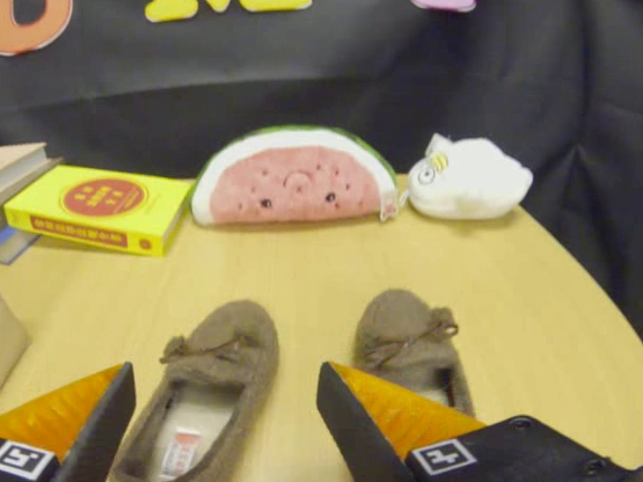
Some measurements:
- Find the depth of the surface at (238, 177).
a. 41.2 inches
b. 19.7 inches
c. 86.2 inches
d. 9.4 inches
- b
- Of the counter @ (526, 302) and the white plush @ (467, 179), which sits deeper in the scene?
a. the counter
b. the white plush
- b
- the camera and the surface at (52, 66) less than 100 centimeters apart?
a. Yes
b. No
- a
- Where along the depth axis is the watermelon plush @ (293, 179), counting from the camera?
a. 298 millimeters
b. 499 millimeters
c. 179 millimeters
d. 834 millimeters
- b
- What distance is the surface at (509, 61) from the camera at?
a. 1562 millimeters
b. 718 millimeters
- b
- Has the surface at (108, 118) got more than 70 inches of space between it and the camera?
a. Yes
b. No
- b
